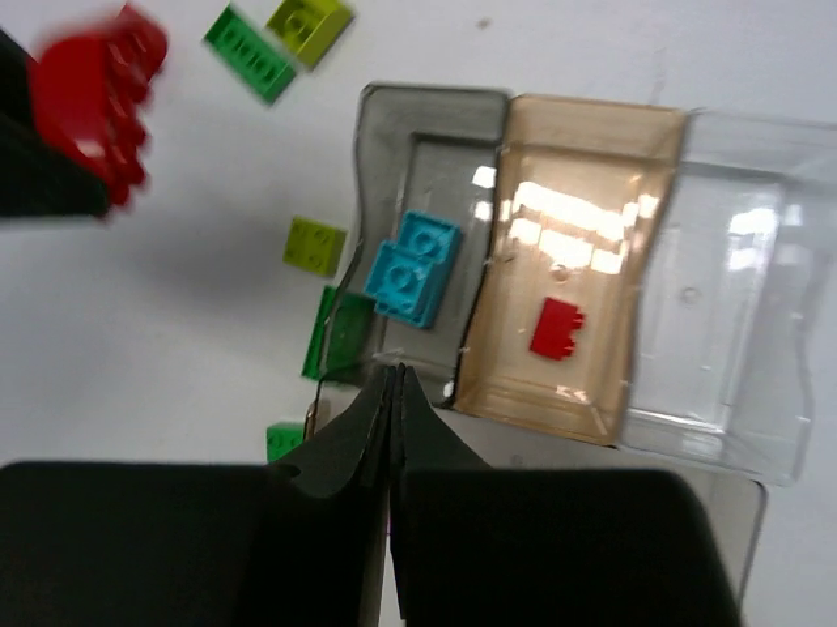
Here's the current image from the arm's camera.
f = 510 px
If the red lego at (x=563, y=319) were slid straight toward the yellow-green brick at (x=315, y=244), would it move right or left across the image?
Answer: left
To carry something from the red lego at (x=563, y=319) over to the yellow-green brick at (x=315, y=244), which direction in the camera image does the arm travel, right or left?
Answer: left
